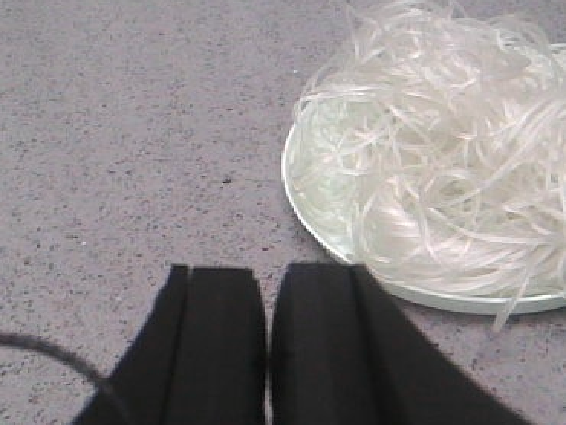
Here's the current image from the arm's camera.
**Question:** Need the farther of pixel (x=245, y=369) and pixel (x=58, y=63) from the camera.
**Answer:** pixel (x=58, y=63)

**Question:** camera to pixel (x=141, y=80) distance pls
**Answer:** 47.6 cm

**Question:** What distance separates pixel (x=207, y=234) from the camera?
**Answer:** 36.6 cm

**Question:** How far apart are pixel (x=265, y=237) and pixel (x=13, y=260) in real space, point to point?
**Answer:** 12.4 cm

